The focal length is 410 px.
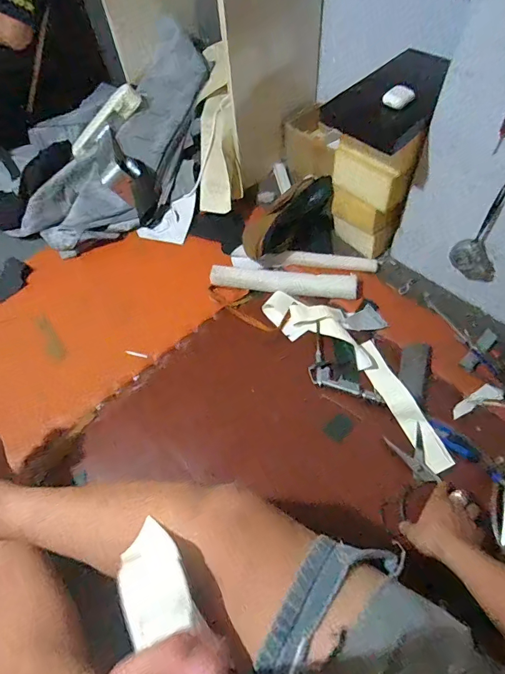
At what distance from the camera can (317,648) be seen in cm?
39.0

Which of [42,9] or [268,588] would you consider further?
[42,9]

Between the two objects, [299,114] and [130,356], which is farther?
[299,114]

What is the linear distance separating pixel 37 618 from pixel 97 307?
673mm

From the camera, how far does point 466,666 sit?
386 mm

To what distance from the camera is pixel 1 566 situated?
0.560 meters

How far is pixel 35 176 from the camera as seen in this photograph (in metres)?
1.160

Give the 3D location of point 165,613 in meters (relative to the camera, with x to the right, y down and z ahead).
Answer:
(-0.081, 0.259, 0.384)

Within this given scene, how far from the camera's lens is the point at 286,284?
3.157 feet

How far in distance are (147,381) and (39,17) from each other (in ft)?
3.552

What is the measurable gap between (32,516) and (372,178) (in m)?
0.842

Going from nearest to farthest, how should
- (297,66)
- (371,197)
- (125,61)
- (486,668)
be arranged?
(486,668) < (371,197) < (297,66) < (125,61)

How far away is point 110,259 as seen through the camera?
1.079 metres

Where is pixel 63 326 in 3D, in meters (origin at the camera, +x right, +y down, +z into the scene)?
(-0.452, -0.025, 0.976)

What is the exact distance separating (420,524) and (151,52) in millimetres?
1428

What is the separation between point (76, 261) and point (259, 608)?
938mm

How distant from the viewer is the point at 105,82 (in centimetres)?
127.0

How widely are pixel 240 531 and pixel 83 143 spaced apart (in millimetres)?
1219

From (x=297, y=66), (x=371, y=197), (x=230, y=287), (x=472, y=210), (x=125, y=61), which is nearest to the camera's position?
(x=472, y=210)

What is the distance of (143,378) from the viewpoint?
2.880ft

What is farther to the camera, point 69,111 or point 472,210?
point 69,111

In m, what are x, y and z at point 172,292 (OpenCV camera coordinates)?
(-0.199, -0.109, 1.011)

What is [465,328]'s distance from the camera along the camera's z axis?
2.813 ft
